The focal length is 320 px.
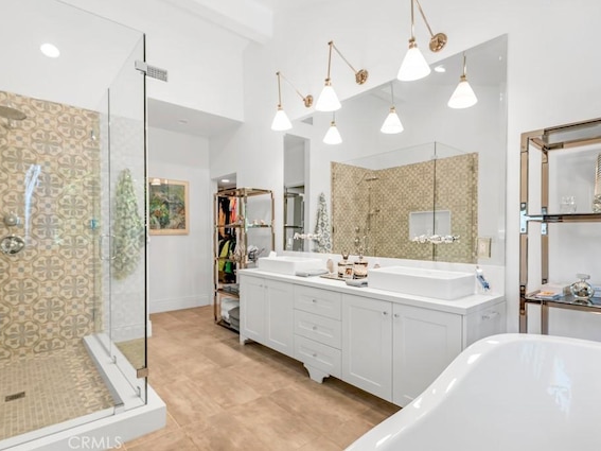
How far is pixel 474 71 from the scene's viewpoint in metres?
2.24

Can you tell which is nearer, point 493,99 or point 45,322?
point 493,99

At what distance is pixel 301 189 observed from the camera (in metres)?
3.55

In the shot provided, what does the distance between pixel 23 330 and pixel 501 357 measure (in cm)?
375

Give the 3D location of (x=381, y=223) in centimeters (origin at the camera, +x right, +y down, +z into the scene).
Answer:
(70, -2, 281)

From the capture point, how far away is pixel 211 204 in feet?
17.2

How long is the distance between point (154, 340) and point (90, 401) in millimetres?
1568

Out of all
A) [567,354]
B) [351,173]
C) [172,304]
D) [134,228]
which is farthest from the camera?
[172,304]

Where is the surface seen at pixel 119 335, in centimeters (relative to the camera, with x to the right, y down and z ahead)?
(-154, 94, 272)

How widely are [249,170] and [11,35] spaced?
103 inches

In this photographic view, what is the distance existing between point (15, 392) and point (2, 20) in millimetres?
3073

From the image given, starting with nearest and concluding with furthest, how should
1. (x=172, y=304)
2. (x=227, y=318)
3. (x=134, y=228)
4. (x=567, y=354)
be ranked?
(x=567, y=354) < (x=134, y=228) < (x=227, y=318) < (x=172, y=304)

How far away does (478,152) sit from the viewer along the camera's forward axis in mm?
2238

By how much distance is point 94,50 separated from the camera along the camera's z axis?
3285 mm

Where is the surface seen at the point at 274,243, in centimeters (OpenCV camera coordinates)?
(-33, 22, 398)

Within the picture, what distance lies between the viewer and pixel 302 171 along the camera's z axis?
11.5 ft

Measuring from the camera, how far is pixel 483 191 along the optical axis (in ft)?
7.27

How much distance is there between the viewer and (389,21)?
2.66 metres

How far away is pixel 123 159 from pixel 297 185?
1718 mm

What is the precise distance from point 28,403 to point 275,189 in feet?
9.48

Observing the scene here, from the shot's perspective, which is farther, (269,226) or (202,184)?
(202,184)

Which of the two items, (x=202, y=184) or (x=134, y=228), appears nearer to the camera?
(x=134, y=228)

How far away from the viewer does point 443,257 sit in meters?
2.44
